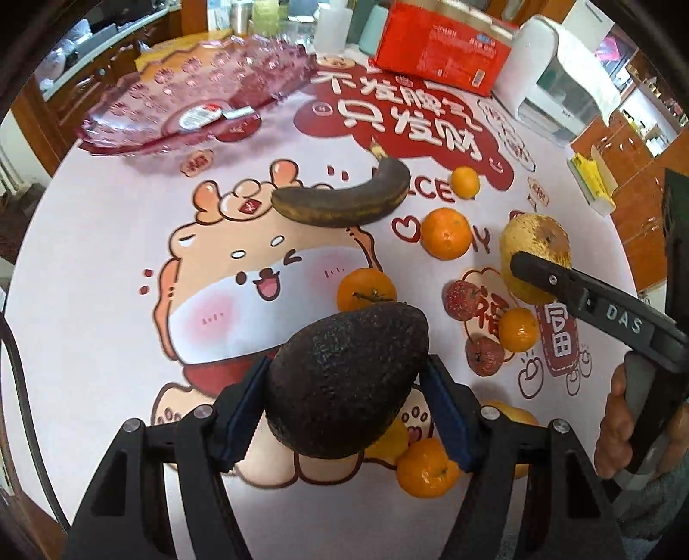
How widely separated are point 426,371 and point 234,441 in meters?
0.076

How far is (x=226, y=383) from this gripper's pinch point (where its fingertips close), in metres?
0.087

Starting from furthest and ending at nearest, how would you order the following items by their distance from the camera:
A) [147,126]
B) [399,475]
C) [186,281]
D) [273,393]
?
[147,126], [186,281], [399,475], [273,393]

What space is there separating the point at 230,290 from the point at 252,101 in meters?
0.234

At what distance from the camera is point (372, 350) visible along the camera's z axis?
8.6cm

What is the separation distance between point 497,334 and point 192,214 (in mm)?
290

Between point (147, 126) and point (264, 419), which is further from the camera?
point (147, 126)

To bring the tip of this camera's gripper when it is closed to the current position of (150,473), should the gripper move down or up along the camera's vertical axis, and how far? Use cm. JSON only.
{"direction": "down", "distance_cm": 1.8}

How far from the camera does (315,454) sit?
0.284 feet

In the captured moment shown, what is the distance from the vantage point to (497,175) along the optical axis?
29.6 centimetres

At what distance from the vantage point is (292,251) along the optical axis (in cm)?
20.0

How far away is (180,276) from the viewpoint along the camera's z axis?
0.175m

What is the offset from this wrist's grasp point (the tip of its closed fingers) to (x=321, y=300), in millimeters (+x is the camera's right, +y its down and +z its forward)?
(-15, -29, 61)

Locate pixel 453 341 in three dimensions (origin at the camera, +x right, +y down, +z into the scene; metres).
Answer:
(0.090, 0.040, 0.200)

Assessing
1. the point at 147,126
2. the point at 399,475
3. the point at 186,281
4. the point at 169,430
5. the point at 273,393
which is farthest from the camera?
the point at 147,126

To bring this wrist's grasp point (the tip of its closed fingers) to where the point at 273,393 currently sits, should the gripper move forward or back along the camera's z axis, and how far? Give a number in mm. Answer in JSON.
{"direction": "back", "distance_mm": 42}

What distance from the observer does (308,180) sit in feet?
0.742

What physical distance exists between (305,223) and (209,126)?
0.567ft

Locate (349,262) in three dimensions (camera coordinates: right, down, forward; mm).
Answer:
(5, -23, 205)

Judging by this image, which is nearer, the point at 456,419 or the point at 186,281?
the point at 456,419

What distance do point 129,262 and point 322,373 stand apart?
0.200 meters

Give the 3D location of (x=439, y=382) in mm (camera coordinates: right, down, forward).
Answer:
(35, 33, 88)

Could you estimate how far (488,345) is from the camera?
0.180m

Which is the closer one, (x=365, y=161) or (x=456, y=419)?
(x=456, y=419)

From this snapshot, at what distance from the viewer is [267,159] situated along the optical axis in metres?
0.227

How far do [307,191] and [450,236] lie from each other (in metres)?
0.118

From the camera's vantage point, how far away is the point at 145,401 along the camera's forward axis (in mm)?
140
